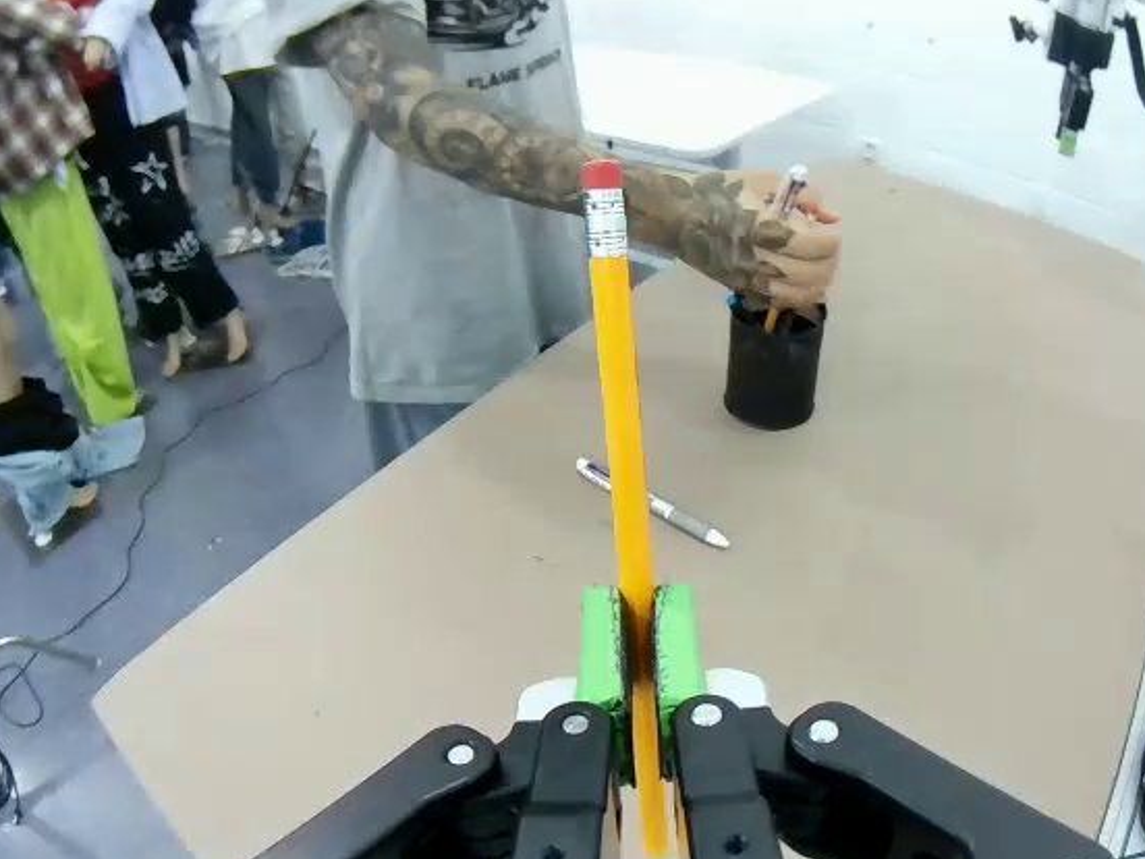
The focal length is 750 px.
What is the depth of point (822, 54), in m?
1.883
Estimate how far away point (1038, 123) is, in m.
1.598
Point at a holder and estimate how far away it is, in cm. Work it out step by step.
Position in the image: (774, 357)
Edges: (728, 360), (815, 369)
Size in the image = √((815 − 728)² + (369 − 360)²) = 87 px
True size ≈ 7.2 cm
Depth = focal length × true size / size in the image = 750 × 7.2 / 87 = 62.1 cm
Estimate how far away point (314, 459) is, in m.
2.000
